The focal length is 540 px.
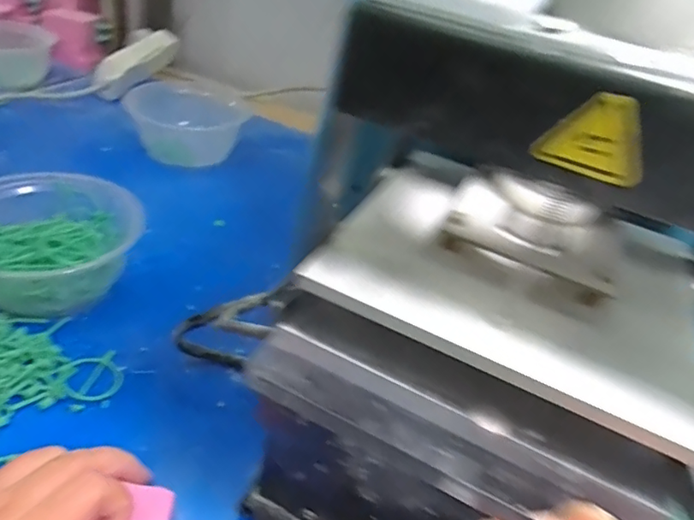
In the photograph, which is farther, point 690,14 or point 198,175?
point 198,175

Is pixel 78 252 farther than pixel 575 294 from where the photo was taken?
Yes

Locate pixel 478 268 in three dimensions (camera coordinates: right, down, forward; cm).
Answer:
(5.0, 0.3, 20.9)

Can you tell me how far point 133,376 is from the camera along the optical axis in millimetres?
353

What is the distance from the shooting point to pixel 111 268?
0.38m

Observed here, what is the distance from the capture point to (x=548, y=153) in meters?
0.14

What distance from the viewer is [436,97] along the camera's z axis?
0.15 meters

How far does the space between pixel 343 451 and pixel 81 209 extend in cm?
31.6

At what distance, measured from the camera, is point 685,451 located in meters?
0.16

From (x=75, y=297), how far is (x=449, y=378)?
0.29 metres

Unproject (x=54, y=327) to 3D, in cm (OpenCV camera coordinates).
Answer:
(-20.8, 4.8, 37.1)

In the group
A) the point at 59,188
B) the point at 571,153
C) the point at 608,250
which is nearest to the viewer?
the point at 571,153

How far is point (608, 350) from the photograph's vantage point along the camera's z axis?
0.19 metres

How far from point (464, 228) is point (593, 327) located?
5.7cm

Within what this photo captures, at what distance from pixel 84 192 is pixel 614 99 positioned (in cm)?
41.0

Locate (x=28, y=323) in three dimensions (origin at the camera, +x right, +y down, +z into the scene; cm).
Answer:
(-22.3, 4.5, 36.5)

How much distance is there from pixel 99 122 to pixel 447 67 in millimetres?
613

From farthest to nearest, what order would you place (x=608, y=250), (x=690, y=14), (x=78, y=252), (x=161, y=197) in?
(x=161, y=197) → (x=78, y=252) → (x=608, y=250) → (x=690, y=14)

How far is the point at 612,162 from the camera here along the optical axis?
0.14 metres

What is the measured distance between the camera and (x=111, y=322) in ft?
1.27

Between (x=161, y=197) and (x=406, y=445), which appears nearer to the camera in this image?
(x=406, y=445)

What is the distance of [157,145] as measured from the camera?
58.5cm

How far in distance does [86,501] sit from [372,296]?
163mm
